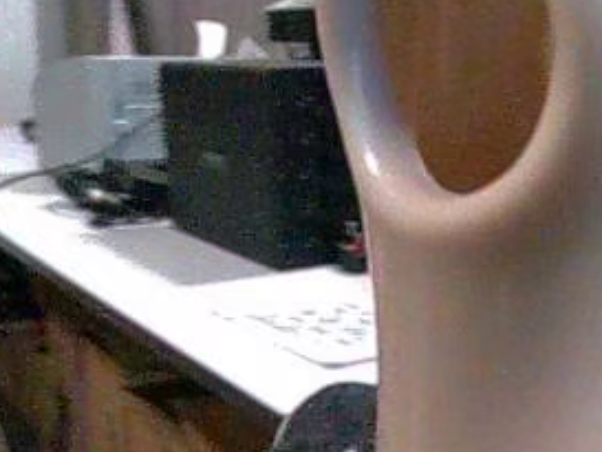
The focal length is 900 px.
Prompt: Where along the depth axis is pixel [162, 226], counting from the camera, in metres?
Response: About 1.048 metres from the camera.

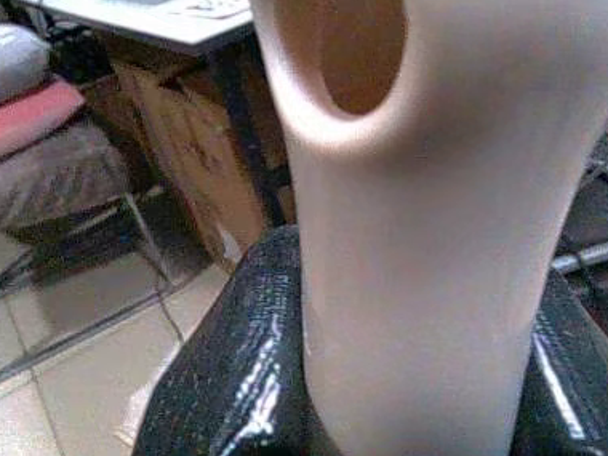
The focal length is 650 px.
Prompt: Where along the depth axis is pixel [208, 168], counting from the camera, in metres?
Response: About 1.180 metres from the camera.

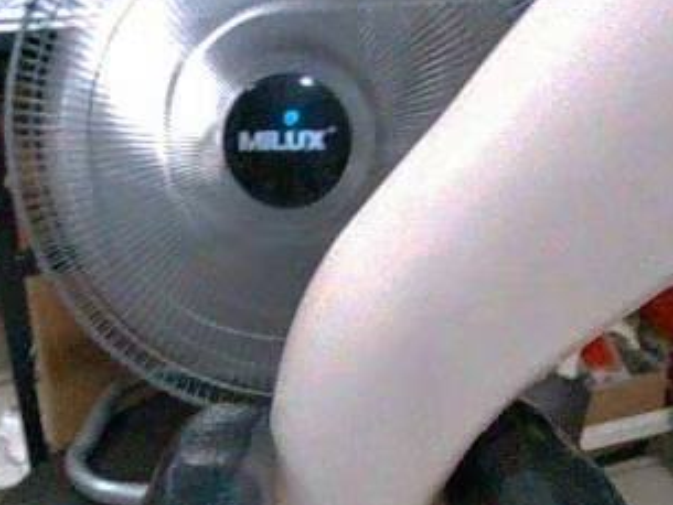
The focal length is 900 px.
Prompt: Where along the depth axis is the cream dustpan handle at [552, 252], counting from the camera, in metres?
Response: About 0.072 metres from the camera.

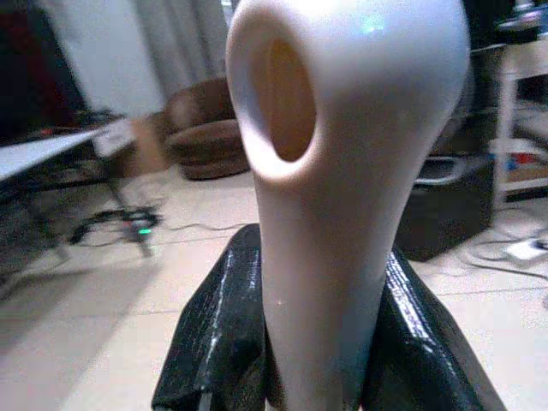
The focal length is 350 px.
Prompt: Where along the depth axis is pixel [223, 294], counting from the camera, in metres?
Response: About 0.061 metres from the camera.

